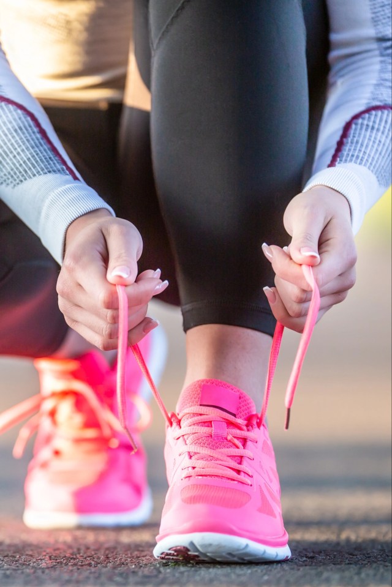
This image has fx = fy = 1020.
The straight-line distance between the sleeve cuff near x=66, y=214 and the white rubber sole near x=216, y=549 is 28 centimeters.
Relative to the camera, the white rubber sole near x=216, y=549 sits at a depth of 72 centimeters.
